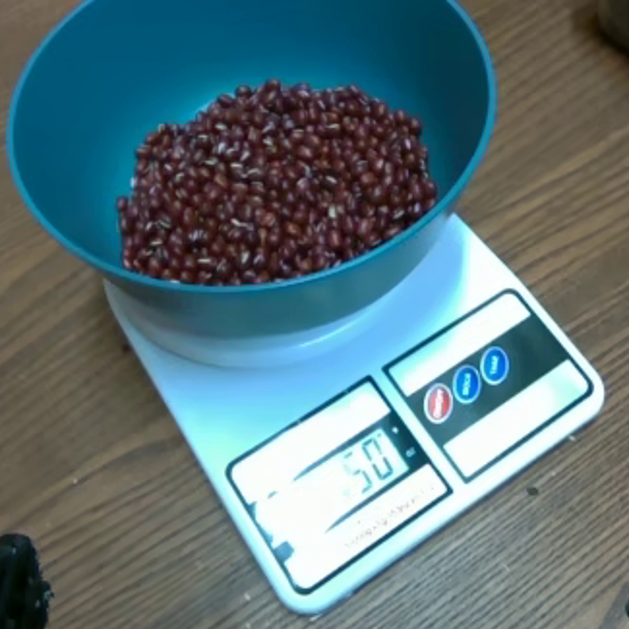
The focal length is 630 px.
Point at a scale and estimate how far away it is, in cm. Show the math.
Position in the image: (360, 422)
Endpoints: (197, 457), (508, 271)
Apparent size = √((508 − 197)² + (457 − 271)²) = 362 px
Real size ≈ 15.0 cm
Distance = focal length × real size / apparent size = 630 × 15.0 / 362 = 26.1 cm
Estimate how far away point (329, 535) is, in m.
0.230
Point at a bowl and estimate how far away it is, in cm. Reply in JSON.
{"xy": [138, 59], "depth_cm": 26.1}
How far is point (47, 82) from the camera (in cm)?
22.9
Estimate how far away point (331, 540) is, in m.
0.229
